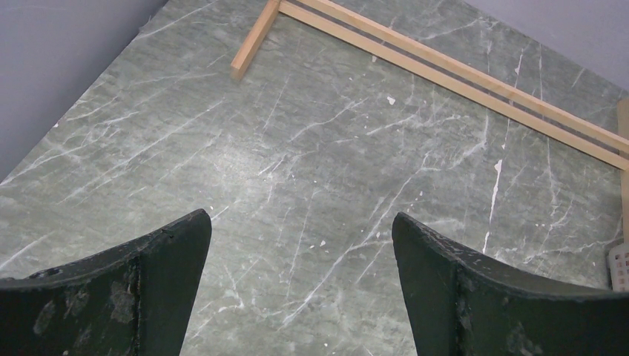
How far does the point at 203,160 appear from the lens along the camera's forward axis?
0.356m

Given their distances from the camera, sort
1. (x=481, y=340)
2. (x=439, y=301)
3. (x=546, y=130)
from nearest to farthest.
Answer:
(x=481, y=340)
(x=439, y=301)
(x=546, y=130)

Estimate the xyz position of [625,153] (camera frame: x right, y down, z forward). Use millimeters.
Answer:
(471, -41, 479)

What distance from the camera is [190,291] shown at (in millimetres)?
125

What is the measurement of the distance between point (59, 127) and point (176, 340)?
330 mm

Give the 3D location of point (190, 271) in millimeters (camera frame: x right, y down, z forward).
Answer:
(-48, 36, 124)

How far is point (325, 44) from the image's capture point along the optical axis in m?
0.449

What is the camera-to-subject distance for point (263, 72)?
41.1cm

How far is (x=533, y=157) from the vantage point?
46.8cm

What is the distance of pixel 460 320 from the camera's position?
0.266 feet

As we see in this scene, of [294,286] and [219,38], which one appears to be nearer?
[294,286]

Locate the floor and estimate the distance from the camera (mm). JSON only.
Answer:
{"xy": [300, 222], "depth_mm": 357}

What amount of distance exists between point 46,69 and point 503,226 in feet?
1.824

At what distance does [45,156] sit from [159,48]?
0.570ft

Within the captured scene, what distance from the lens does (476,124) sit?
0.464 meters

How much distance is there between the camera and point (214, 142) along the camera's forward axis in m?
0.365

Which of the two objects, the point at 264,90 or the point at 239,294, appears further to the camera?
the point at 264,90

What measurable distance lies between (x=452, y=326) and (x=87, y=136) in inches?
15.10
